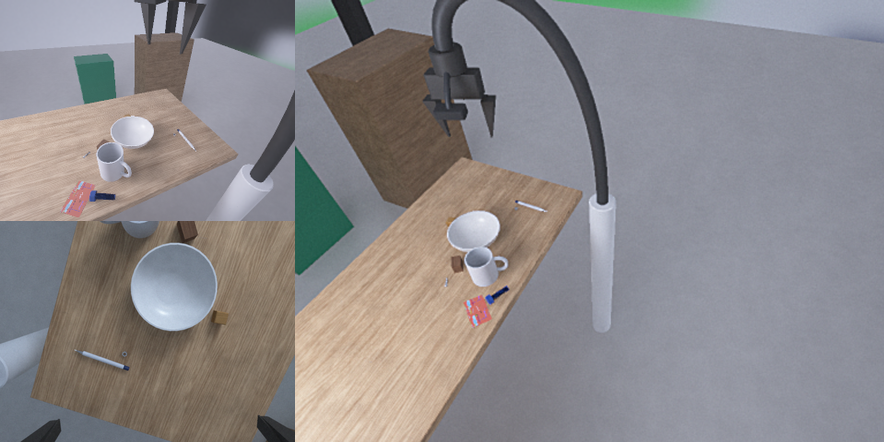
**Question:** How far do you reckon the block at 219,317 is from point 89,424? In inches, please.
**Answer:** 52.2 in

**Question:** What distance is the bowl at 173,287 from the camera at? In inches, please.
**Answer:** 16.6 in

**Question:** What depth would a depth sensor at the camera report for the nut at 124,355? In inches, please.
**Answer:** 17.6 in

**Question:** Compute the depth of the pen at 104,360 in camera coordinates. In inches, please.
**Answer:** 17.5 in

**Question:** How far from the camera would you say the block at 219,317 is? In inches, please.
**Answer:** 16.2 in

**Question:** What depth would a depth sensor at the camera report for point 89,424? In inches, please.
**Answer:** 56.2 in

